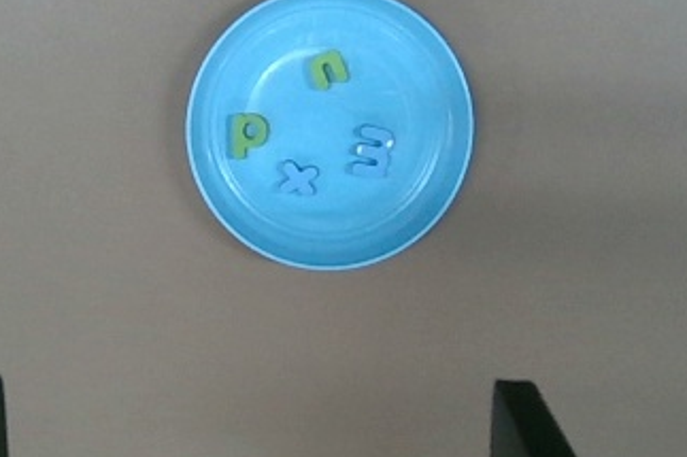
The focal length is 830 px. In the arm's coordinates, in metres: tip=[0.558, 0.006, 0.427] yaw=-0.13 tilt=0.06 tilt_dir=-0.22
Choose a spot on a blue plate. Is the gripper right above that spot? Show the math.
Blue plate: at (328, 126)
Spot straight below the gripper: (250, 148)
Gap right in the image ≈ 0.056 m
Gap up in the image ≈ 0.013 m
Image right, in the arm's axes = (cos(yaw), sin(yaw)) = (cos(-0.13), sin(-0.13)) = (0.992, -0.130)
Image up, in the arm's axes = (-sin(yaw), cos(yaw)) = (0.130, 0.992)
Move = gap right × image right + gap up × image up = 0.056 × (0.992, -0.130) + 0.013 × (0.130, 0.992) = (0.057, 0.006) m
Goal = tip + move = (0.558, 0.006) + (0.057, 0.006) = (0.615, 0.012) m
Distance to move = √(0.057² + 0.006²) = 0.057 m
Lined up (within 0.02 m)? 0.057 ≥ 0.02, so no
